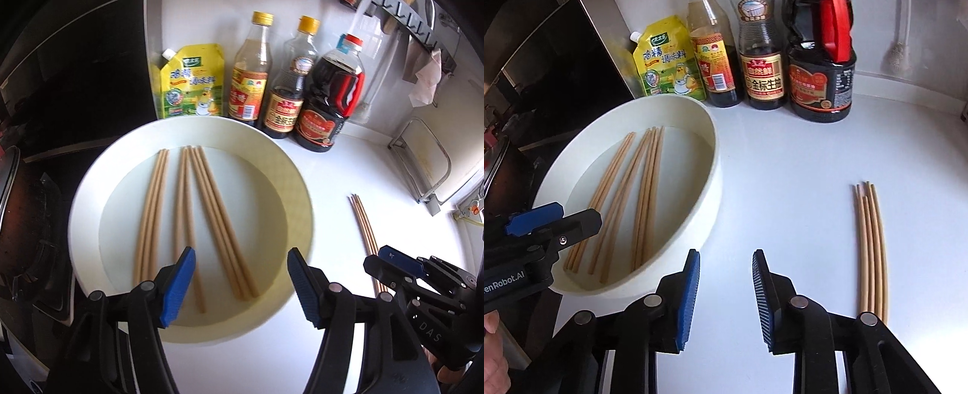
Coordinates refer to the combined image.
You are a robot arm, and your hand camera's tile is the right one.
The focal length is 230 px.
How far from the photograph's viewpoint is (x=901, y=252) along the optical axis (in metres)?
0.19

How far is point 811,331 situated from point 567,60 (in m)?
0.52

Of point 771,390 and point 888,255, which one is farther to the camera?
point 888,255

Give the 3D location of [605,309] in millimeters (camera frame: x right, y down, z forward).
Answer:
(-148, 136, 229)

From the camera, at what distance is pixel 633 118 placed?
1.101 feet

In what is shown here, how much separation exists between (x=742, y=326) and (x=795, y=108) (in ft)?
1.00

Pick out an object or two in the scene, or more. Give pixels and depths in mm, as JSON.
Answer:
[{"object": "loose chopsticks", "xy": [870, 246], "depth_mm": 202}]

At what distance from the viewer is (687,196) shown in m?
0.26

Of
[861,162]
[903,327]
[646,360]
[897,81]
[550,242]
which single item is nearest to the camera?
[646,360]

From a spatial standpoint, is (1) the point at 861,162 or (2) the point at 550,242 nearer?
(2) the point at 550,242

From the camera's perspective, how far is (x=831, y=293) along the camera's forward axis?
0.19 m

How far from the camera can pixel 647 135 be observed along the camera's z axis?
340mm

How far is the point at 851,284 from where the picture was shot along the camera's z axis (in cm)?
19.1

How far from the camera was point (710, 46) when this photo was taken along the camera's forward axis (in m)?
0.28

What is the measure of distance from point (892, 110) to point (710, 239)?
0.37m

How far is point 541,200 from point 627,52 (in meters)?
0.30

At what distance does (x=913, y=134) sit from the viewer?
0.873ft

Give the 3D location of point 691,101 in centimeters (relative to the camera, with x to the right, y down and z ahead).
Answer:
(-4.3, -12.0, 27.3)
